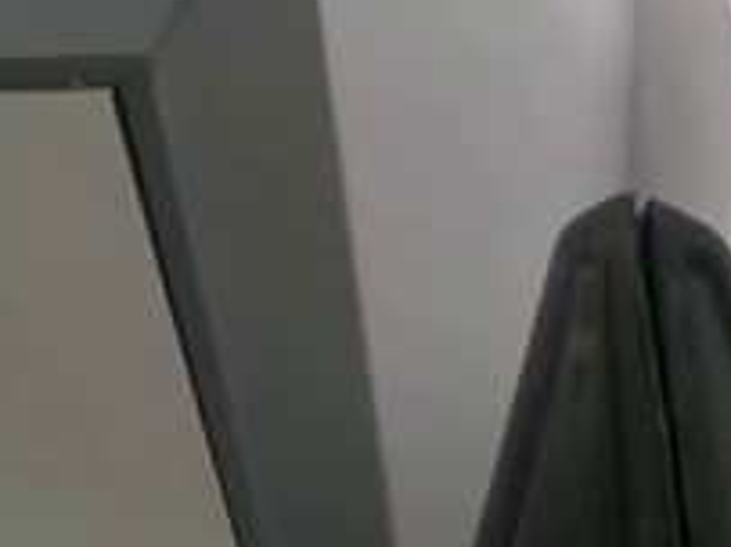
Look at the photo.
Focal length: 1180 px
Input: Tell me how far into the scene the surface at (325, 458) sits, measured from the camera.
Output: approximately 61 cm
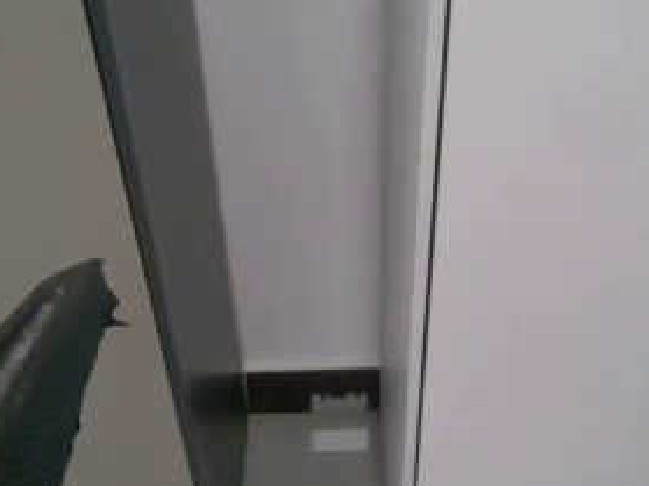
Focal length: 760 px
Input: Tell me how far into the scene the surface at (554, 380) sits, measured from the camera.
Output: approximately 57 cm
